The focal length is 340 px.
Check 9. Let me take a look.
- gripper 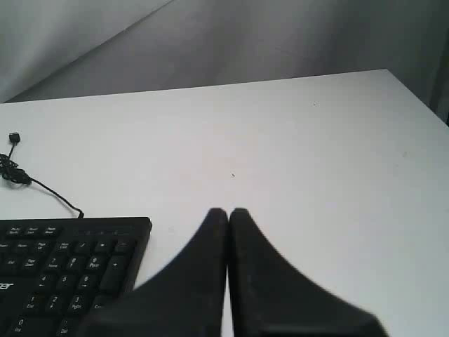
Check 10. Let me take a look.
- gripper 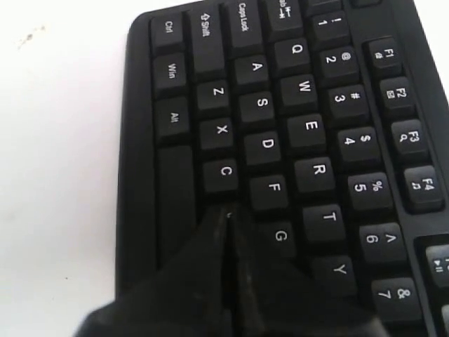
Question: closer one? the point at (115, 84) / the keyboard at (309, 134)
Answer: The keyboard at (309, 134)

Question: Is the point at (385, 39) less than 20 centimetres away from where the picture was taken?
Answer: Yes

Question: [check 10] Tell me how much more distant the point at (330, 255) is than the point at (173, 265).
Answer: Approx. 5.1 centimetres

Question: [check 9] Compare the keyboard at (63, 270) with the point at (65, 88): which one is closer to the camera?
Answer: The keyboard at (63, 270)

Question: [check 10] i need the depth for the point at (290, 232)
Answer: Approx. 13.5 centimetres

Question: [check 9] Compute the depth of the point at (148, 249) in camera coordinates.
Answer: Approx. 35.1 centimetres

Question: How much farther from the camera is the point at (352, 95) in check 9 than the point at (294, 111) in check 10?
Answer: 44.8 centimetres

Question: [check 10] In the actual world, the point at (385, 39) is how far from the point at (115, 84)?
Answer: Approx. 13.6 centimetres

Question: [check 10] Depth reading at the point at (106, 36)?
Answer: Approx. 20.0 centimetres

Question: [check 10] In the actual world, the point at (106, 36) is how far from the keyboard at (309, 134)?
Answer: Approx. 13.1 centimetres

